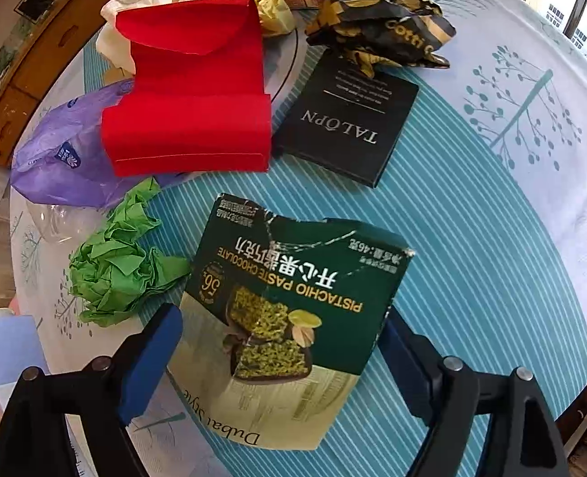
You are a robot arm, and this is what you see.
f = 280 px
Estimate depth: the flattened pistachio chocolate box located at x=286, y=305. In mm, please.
92 millimeters.

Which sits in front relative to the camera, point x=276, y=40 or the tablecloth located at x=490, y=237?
The tablecloth located at x=490, y=237.

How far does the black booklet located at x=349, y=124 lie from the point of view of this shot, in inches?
5.3 inches.

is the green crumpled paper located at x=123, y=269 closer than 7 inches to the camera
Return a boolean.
True

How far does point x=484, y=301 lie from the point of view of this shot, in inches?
4.4 inches.

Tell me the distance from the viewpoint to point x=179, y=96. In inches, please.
4.8 inches.

